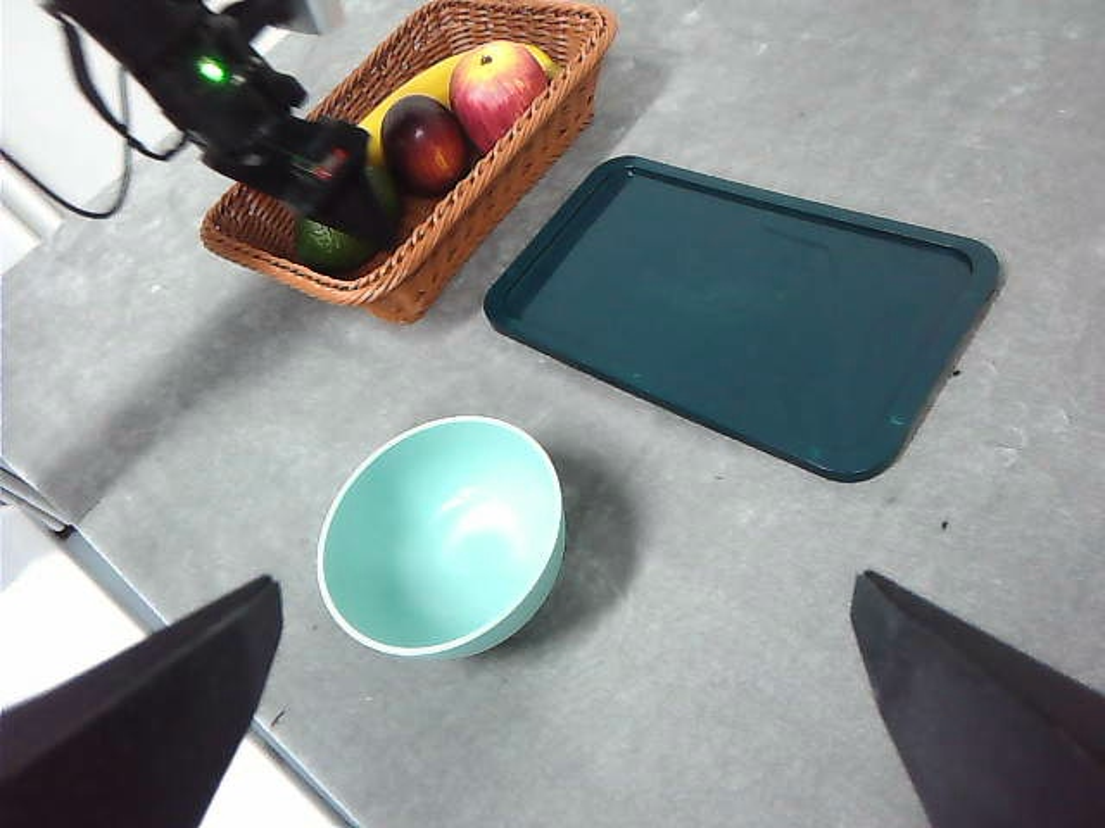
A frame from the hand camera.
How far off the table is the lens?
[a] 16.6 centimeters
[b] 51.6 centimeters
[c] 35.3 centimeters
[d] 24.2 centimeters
c
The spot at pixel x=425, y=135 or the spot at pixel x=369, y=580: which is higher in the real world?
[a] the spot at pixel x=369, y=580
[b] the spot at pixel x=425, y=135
b
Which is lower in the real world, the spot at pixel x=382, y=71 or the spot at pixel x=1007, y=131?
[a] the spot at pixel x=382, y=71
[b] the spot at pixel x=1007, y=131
b
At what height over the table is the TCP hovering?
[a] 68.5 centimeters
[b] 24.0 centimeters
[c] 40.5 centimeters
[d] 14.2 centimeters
b
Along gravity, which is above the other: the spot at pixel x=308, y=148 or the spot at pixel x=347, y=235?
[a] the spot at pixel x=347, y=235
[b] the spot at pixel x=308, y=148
b
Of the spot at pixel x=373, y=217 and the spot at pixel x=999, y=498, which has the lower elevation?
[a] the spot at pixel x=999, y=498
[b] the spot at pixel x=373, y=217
a
